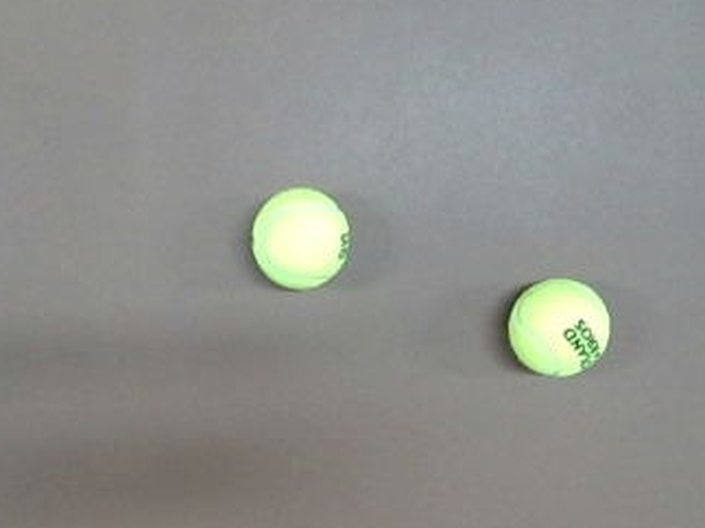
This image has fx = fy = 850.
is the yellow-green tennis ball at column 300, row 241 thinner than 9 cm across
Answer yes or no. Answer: yes
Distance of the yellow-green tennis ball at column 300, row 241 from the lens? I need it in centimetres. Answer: about 56.2 cm
